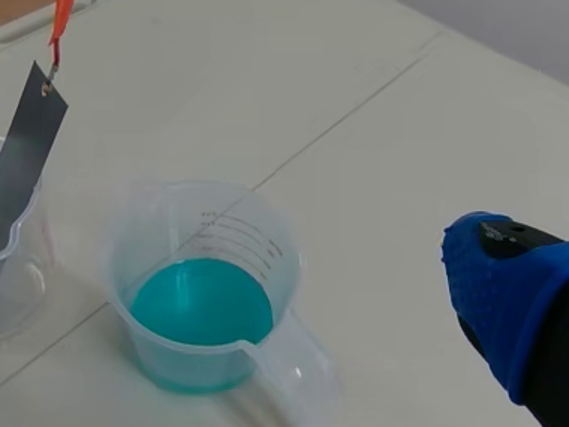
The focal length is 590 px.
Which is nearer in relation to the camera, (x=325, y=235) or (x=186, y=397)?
(x=186, y=397)

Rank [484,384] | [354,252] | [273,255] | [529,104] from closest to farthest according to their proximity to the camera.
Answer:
[273,255] < [484,384] < [354,252] < [529,104]

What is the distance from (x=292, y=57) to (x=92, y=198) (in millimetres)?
222

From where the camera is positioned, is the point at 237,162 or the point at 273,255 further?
the point at 237,162

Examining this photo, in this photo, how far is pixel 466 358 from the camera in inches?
13.91

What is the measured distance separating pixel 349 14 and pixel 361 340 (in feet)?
1.122

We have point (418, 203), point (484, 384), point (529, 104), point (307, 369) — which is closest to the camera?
point (307, 369)

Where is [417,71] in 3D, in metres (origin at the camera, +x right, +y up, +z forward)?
(0.116, 0.125, 0.522)

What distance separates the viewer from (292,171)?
17.12 inches

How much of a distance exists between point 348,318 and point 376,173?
127 mm

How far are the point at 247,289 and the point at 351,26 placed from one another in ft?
1.047

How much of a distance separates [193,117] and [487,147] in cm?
23.3

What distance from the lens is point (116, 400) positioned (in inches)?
12.36

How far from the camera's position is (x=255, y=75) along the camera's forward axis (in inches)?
19.62

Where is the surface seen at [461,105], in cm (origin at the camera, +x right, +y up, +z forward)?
(14.9, 9.0, 49.8)

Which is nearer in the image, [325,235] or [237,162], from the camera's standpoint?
[325,235]

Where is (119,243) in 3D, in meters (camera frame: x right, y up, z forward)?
(-0.083, -0.015, 0.292)

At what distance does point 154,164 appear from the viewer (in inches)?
16.76

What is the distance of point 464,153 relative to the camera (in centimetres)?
46.3

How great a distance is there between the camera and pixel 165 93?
474 millimetres

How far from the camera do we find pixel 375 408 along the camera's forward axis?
0.329 m

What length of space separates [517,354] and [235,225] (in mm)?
233

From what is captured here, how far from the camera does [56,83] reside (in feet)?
1.531
